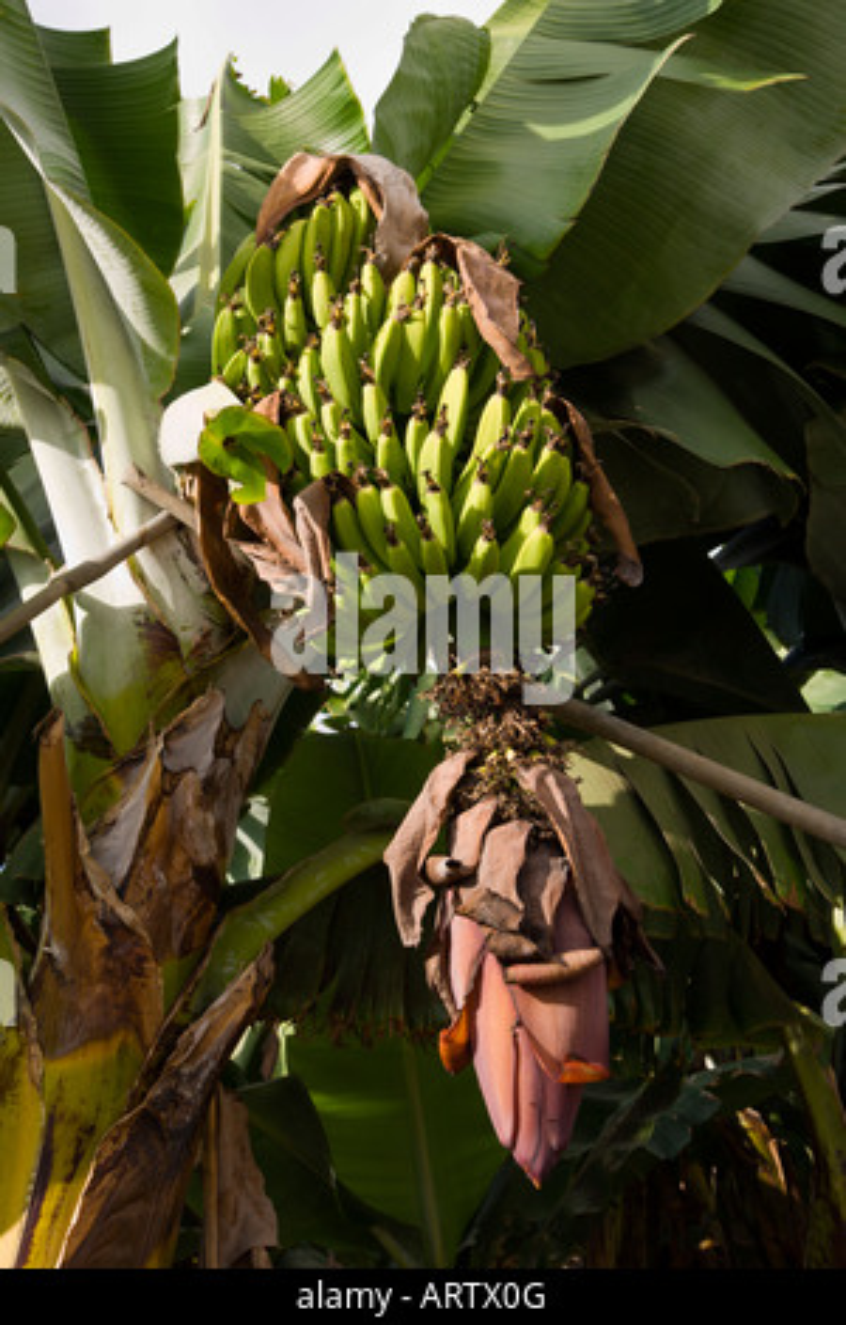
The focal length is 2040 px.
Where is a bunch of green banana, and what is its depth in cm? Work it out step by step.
Location: (404, 407)
Endpoints: (252, 243), (585, 615)
Span in the image = √((585 - 252)² + (615 - 243)²) = 499 px
Physical span ≈ 56.0 cm
Distance from the camera = focal length × physical span / span in the image = 2040 × 56.0 / 499 = 228.9 cm
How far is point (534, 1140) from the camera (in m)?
1.863
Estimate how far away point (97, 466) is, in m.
2.613
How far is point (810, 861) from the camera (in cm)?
265.0
